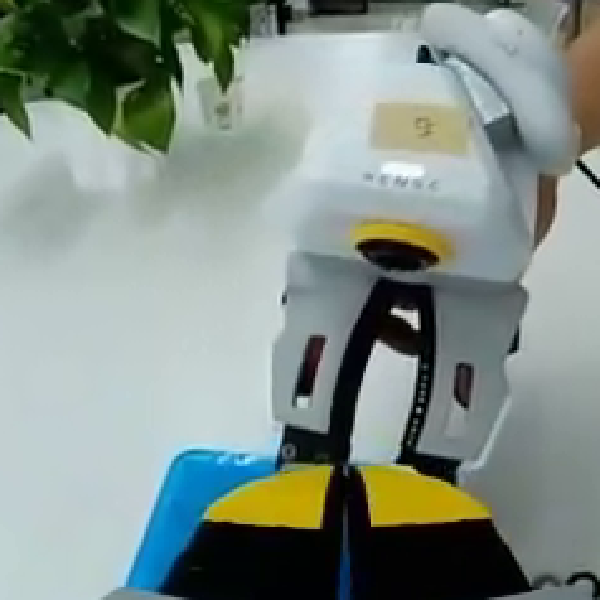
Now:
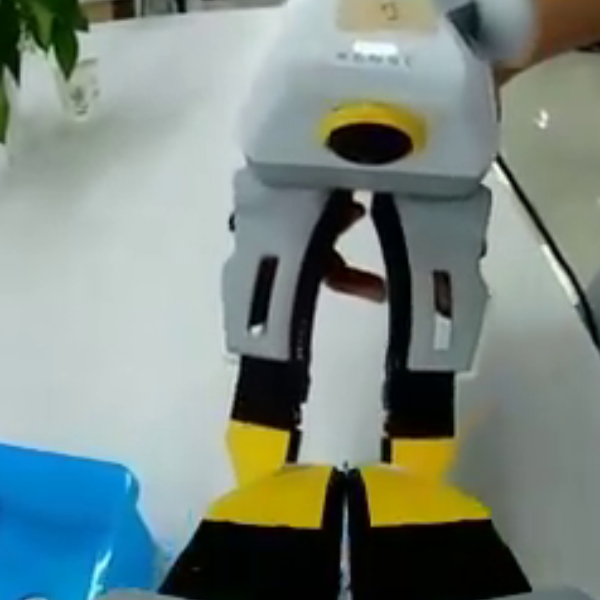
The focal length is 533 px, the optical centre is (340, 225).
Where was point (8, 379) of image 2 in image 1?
[227, 393]
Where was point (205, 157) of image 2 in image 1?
hidden
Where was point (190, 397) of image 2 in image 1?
hidden
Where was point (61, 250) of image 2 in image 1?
[250, 264]
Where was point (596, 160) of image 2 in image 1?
out of view
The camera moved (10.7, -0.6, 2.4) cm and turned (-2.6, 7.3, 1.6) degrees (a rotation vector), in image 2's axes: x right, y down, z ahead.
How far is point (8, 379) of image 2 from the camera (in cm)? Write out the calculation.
Match in image 1: (227, 393)
Lens distortion: too large to triangulate
Depth ≈ 28.6 cm
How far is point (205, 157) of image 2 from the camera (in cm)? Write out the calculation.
Match in image 1: hidden, so can't triangulate
Depth ≈ 57.3 cm
